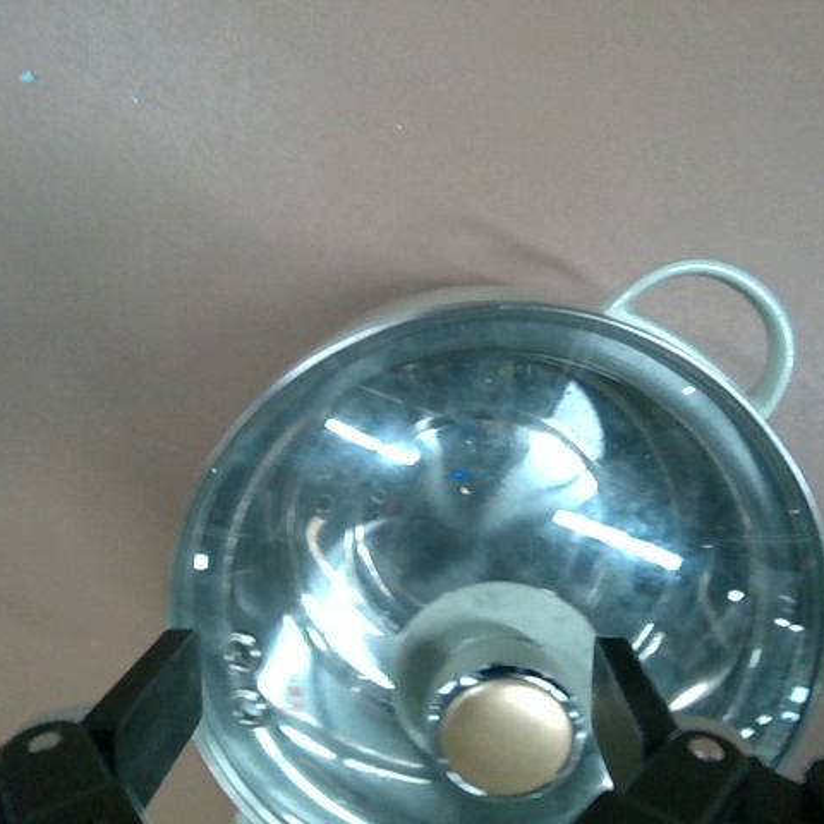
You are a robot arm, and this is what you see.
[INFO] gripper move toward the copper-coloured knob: 2.9cm to the right; 2.8cm down; 2.0cm forward
